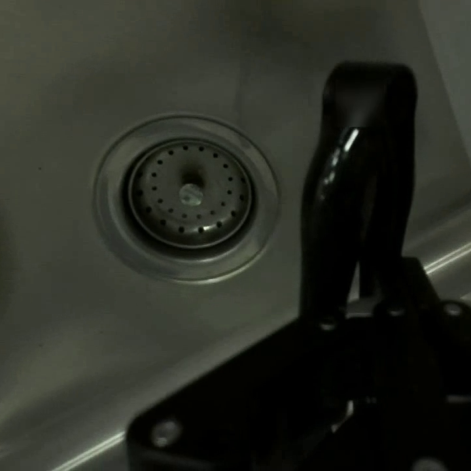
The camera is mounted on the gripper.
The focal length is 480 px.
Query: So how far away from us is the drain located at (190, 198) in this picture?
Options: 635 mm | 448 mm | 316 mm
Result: 316 mm
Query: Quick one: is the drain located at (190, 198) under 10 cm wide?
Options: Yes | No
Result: Yes
